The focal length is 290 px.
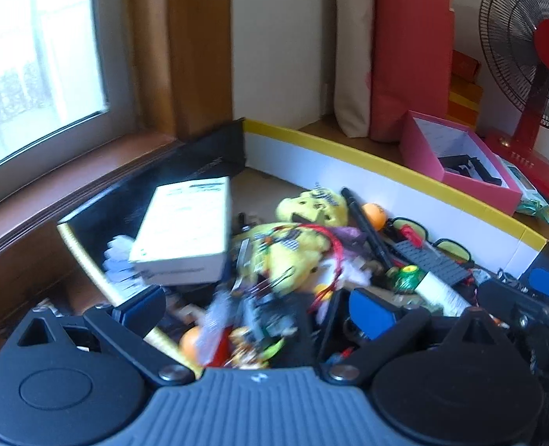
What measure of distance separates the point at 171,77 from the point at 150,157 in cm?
10.8

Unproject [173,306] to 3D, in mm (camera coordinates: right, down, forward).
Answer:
(-87, 73, 235)

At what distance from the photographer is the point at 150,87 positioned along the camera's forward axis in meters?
0.35

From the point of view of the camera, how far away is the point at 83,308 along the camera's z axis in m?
0.27

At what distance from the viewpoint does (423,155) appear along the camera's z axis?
17.53 inches

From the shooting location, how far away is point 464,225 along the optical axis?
328 mm

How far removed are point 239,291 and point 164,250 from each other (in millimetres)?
68

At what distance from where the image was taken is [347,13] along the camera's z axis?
0.46m

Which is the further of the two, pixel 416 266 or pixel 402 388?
pixel 416 266

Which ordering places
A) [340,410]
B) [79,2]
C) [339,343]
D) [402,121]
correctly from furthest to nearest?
1. [402,121]
2. [79,2]
3. [339,343]
4. [340,410]

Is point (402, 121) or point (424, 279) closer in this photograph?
point (424, 279)

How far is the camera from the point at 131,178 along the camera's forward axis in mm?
308

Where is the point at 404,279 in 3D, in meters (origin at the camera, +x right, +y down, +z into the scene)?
(0.139, 0.060, 0.286)

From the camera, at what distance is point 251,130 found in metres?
0.45

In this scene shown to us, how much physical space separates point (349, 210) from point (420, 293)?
0.517ft

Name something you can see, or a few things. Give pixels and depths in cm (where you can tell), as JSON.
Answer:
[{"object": "yellow-edged white wall", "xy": [361, 181], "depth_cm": 39.3}, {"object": "grey stud plate", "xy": [431, 261], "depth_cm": 30.1}, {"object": "white tube", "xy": [443, 292], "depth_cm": 24.1}, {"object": "black marker", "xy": [365, 224], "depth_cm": 35.0}, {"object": "white carton", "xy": [185, 232], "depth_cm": 23.2}, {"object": "window", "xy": [9, 67]}]

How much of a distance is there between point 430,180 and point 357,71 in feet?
1.12

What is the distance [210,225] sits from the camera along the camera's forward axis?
0.24 metres
